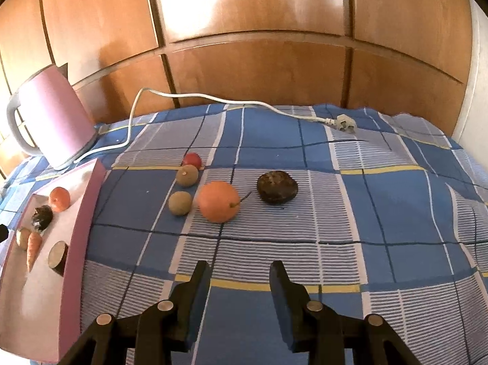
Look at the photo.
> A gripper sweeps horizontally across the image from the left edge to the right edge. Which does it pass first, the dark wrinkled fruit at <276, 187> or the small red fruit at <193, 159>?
The small red fruit.
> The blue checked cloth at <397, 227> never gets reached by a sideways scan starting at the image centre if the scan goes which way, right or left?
Left.
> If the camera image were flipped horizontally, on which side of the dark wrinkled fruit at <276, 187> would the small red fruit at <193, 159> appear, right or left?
Right.
